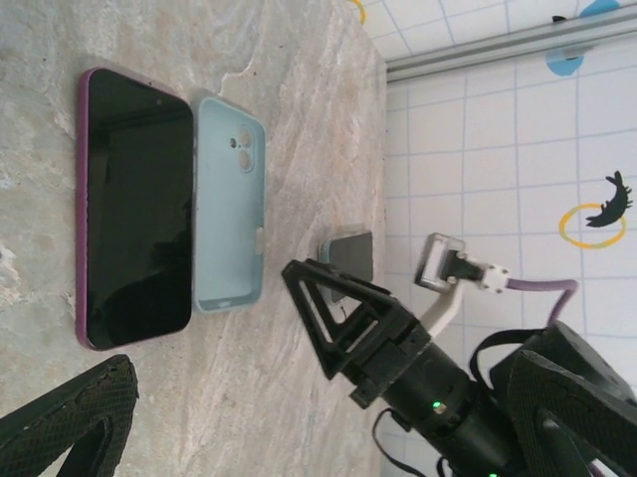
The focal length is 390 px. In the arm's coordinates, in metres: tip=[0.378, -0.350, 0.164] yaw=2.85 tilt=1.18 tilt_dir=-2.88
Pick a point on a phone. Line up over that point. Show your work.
Phone: at (134, 209)
Where the gripper would land: left of the image
Gap right in the image ~ 0.061 m
Gap up in the image ~ 0.055 m
Image right, in the arm's axes = (cos(yaw), sin(yaw)) = (cos(2.85), sin(2.85)) = (-0.958, 0.287)
Image up, in the arm's axes = (-sin(yaw), cos(yaw)) = (-0.287, -0.958)
Move = gap right * image right + gap up * image up = 0.061 * (-0.958, 0.287) + 0.055 * (-0.287, -0.958) = (-0.074, -0.035) m
Goal = tip + move = (0.378, -0.350) + (-0.074, -0.035) = (0.304, -0.385) m
Length of the move = sqrt((-0.074)**2 + (-0.035)**2) = 0.082 m
Lined up before the move (within 0.02 m)? 0.082 >= 0.02, so no
